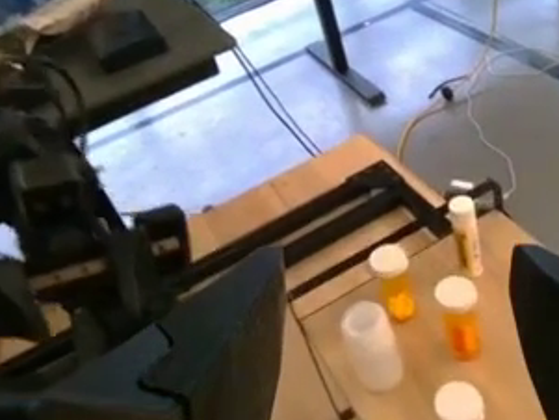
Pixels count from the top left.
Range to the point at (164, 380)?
As far as I can tell, the point at (164, 380) is 6.4 centimetres from the camera.
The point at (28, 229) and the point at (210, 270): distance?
Measured in 3D, the distance from the point at (28, 229) to the point at (210, 270) is 31.9 centimetres.
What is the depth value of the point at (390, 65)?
From the lens, the point at (390, 65) is about 277.8 centimetres away.
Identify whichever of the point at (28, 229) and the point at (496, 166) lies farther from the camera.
For the point at (28, 229) versus the point at (496, 166), the deeper object is the point at (496, 166).
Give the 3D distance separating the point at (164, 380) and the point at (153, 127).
The real-world distance between the point at (164, 380) and the point at (153, 127) is approximately 306.3 centimetres.
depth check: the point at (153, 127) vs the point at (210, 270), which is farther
Given the point at (153, 127) and the point at (210, 270), the farther one from the lens is the point at (153, 127).
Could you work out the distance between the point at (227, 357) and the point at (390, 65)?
Measured point to point, the point at (227, 357) and the point at (390, 65) are 284.5 centimetres apart.
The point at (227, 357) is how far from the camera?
In this image, the depth of the point at (227, 357) is roughly 7.3 centimetres.
